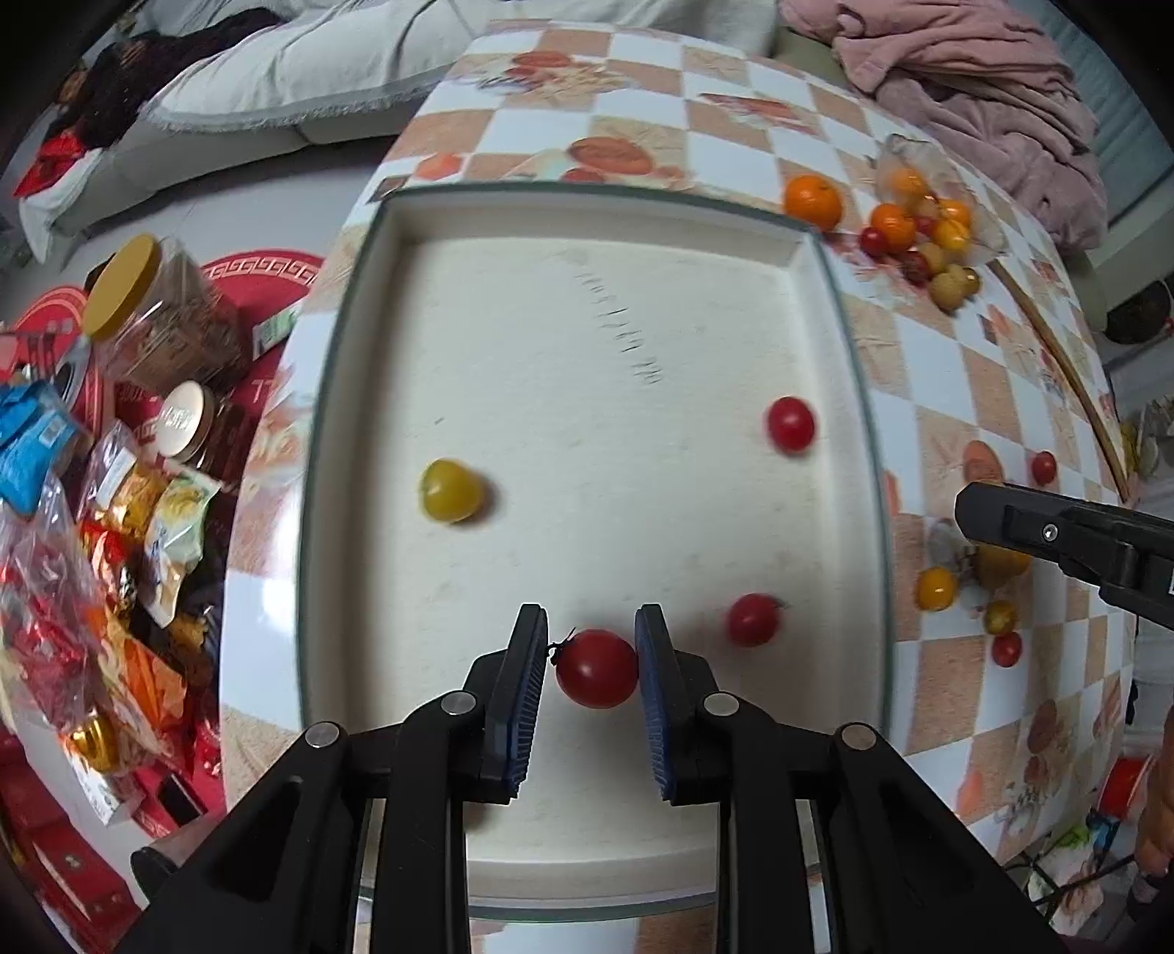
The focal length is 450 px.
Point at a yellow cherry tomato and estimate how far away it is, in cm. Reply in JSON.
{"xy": [450, 489], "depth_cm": 14.6}
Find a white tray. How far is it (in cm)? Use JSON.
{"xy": [587, 219], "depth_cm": 18.4}
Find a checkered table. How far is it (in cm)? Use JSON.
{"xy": [954, 382], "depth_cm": 20.9}
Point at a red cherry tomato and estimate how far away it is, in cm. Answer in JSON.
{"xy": [596, 668], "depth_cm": 10.9}
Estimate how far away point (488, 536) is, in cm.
16.2
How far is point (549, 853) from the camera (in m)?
0.139
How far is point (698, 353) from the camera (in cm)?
18.6
